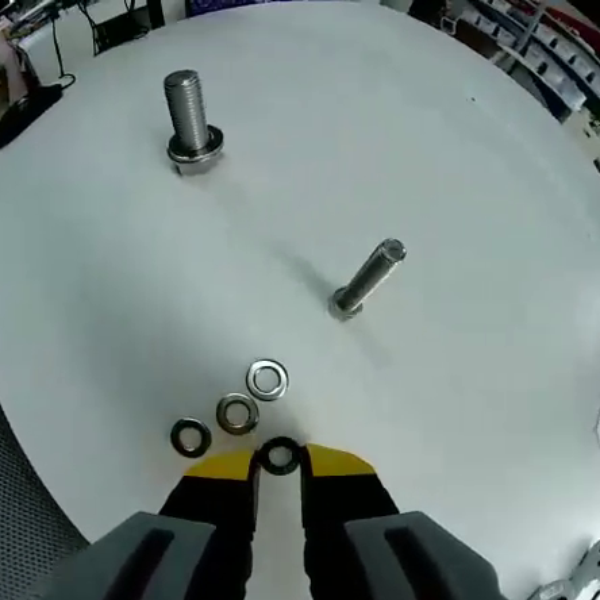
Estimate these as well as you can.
**Question:** For a two-finger grasp, how wide is the washer @ column 258, row 365? Reply in plain English.
**Answer:** The washer @ column 258, row 365 measures 1.9 cm across.

